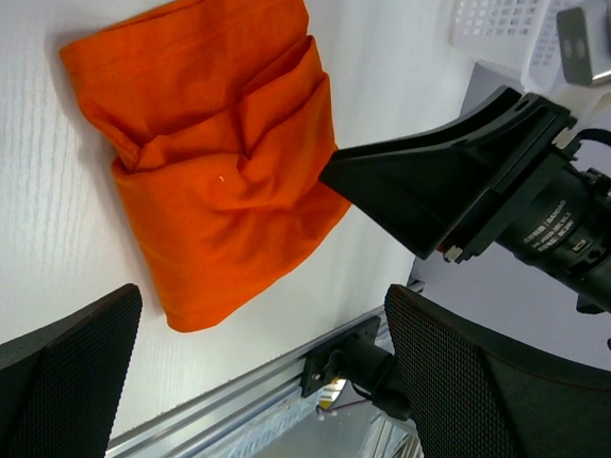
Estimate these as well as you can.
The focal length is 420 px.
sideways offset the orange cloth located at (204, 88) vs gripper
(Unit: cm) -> 3.6 centimeters left
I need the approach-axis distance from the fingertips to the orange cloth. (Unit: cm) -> 15.4 centimeters
